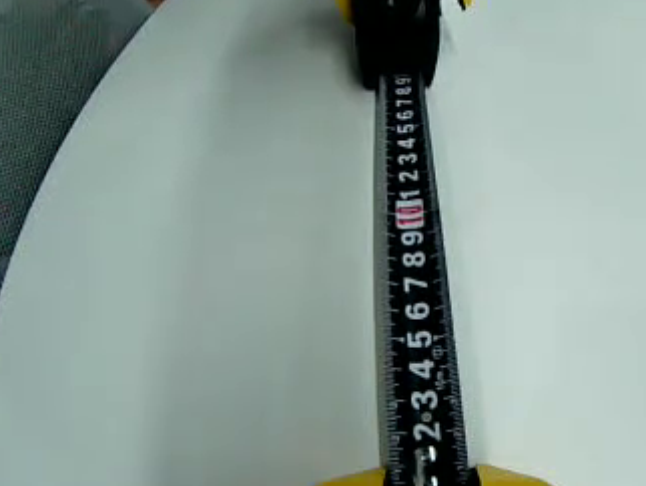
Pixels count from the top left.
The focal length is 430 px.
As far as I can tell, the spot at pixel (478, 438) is 121 mm from the camera.
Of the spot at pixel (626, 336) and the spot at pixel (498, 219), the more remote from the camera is the spot at pixel (498, 219).
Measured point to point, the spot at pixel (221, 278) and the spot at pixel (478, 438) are 121 mm apart.
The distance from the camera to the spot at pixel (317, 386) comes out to 145 mm.
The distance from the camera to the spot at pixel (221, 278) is 180 mm.
